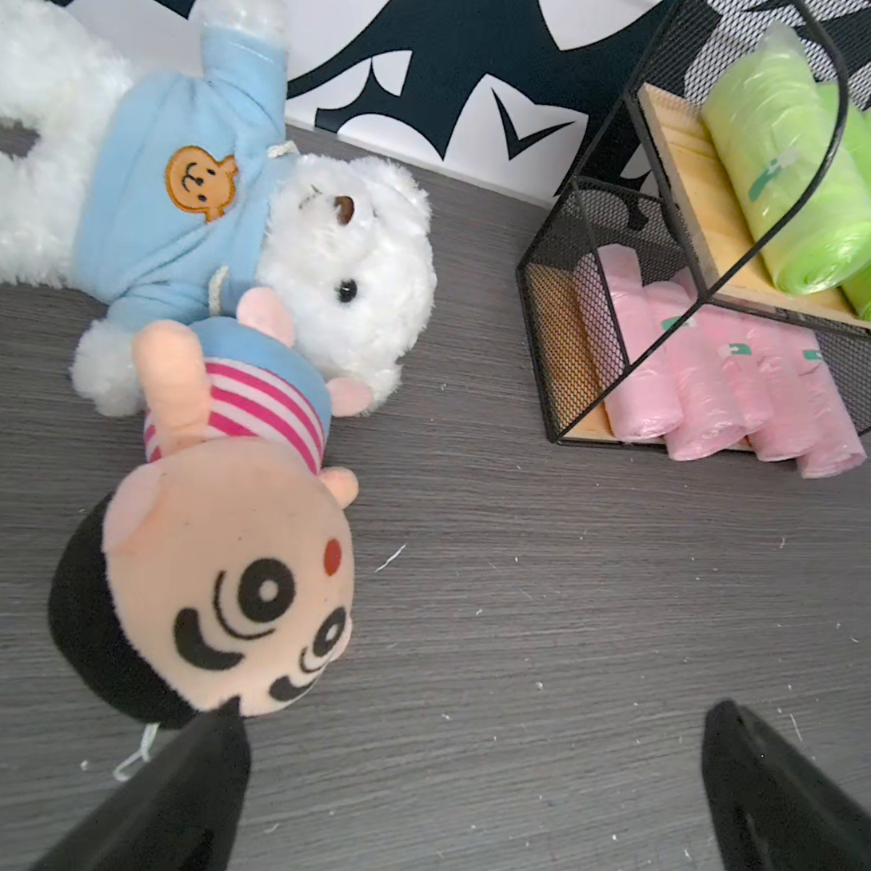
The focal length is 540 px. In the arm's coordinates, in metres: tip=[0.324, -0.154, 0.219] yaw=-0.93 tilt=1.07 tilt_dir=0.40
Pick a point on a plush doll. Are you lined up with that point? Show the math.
Plush doll: pixel (224, 591)
Going straight down, the gripper lands at: (296, 773)
Gap right in the image ≈ -0.046 m
Gap up in the image ≈ 0.047 m
Image right, in the arm's axes = (cos(yaw), sin(yaw)) = (cos(-0.93), sin(-0.93)) = (0.598, -0.802)
Image up, in the arm's axes = (-sin(yaw), cos(yaw)) = (0.802, 0.598)
Move = gap right * image right + gap up * image up = -0.046 * (0.598, -0.802) + 0.047 * (0.802, 0.598) = (0.010, 0.065) m
Target = tip + move = (0.324, -0.154) + (0.010, 0.065) = (0.334, -0.089) m
Distance to move = sqrt(0.010^2 + 0.065^2) = 0.066 m
Lined up (within 0.02 m)? 0.066 >= 0.02, so no
